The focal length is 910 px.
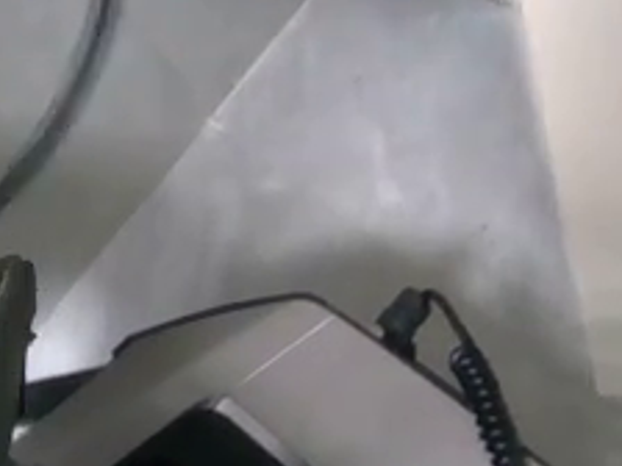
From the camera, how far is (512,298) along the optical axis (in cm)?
80.7

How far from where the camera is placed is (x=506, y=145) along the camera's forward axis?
0.86 meters

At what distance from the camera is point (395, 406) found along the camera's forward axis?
1.873ft

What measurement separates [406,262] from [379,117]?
0.519 ft

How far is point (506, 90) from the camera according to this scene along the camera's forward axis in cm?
87.0

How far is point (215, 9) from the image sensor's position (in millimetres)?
887

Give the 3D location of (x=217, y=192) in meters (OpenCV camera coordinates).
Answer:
(-0.095, -0.040, 0.956)

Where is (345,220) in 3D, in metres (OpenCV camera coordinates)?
(0.036, -0.010, 0.891)

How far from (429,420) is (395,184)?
14.37 inches

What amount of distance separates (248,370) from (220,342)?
3.0cm

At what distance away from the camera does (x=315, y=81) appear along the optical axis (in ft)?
3.14

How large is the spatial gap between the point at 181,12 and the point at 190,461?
438 millimetres

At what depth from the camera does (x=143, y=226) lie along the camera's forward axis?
98.5 centimetres

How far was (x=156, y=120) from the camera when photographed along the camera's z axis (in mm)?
919

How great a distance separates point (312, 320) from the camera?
61.1 cm

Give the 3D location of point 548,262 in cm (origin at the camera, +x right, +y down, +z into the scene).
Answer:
(21.2, 2.7, 80.3)
